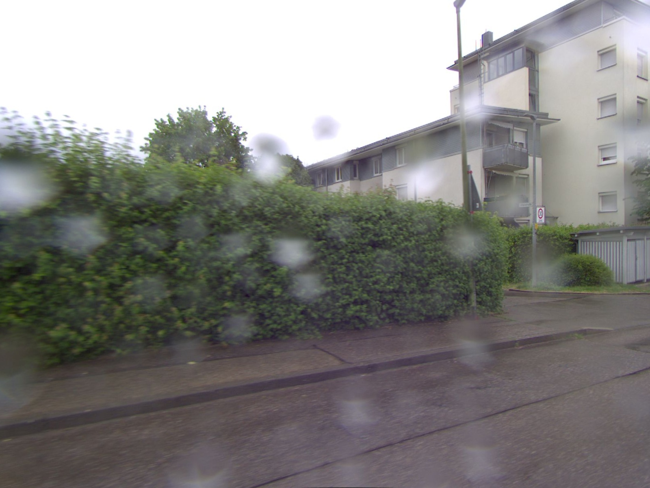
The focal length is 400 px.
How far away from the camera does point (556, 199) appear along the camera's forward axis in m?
25.4

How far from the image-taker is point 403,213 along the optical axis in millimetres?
6948

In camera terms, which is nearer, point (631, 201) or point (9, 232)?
point (9, 232)

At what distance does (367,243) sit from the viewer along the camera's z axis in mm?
6609

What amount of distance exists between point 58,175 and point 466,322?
22.8 feet

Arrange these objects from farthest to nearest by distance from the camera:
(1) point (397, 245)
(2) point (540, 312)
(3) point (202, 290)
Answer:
1. (2) point (540, 312)
2. (1) point (397, 245)
3. (3) point (202, 290)

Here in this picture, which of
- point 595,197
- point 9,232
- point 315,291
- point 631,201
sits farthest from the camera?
point 595,197

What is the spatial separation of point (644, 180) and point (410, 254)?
19.5 m

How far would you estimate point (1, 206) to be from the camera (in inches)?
179

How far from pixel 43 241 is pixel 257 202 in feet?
8.32

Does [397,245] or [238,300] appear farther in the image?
[397,245]

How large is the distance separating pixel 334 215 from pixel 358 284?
45.8 inches

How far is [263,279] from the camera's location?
19.2 feet

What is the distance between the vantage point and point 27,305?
472 cm

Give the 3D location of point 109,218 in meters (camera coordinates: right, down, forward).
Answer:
(-2.58, -0.29, 4.98)

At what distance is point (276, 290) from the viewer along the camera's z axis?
5728mm

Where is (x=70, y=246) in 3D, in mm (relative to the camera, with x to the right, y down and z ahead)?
(-2874, 32, 4731)

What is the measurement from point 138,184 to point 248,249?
1609mm

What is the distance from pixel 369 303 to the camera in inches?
264

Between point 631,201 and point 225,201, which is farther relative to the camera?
point 631,201

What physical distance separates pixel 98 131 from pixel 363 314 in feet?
14.9

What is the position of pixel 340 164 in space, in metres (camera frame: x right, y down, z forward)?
(1.41, -6.64, 34.74)

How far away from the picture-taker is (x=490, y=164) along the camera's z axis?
72.5 feet
